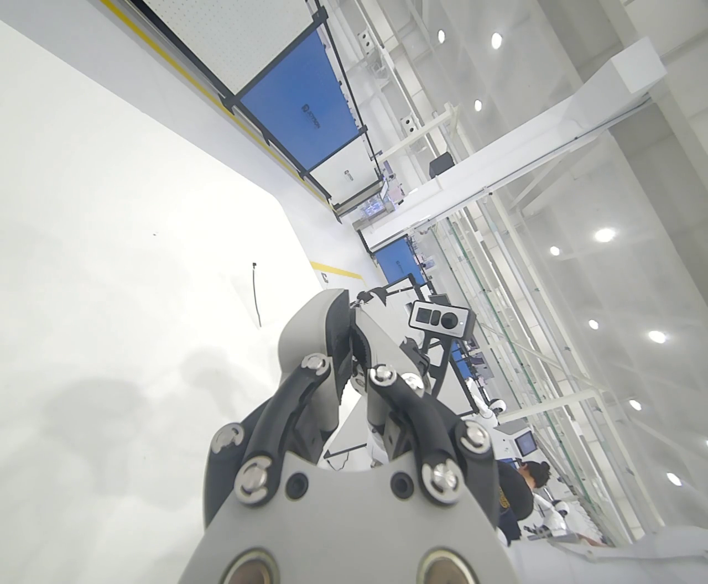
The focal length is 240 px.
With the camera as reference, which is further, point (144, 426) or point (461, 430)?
point (144, 426)

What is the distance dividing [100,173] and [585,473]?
6162mm

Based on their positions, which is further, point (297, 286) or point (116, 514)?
point (297, 286)

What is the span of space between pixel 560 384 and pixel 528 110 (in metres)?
4.057

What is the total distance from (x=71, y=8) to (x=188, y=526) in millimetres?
1684

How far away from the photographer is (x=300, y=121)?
6.380ft

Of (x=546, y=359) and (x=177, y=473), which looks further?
(x=546, y=359)

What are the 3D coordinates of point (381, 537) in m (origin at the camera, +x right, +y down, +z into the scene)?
(0.007, 0.051, 0.052)

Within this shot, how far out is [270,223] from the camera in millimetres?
566

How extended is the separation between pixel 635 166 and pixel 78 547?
385.2 cm

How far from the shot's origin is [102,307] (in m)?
0.211

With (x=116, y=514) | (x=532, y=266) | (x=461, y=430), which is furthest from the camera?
(x=532, y=266)

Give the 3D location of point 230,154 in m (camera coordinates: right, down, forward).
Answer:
(-0.712, -0.867, 1.507)

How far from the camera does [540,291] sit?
3.839 metres

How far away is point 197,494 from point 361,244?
329.2cm

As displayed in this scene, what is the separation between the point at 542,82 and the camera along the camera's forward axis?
8.948 feet

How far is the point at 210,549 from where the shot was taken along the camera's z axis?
2.02 inches

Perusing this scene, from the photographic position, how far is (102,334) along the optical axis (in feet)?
0.671

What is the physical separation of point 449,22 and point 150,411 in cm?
532.5

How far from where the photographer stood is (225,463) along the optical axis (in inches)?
2.62

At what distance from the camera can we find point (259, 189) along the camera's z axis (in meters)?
0.581

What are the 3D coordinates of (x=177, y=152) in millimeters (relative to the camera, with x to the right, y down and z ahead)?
(-256, -217, 373)

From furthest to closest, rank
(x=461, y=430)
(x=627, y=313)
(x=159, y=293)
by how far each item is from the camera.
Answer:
1. (x=627, y=313)
2. (x=159, y=293)
3. (x=461, y=430)
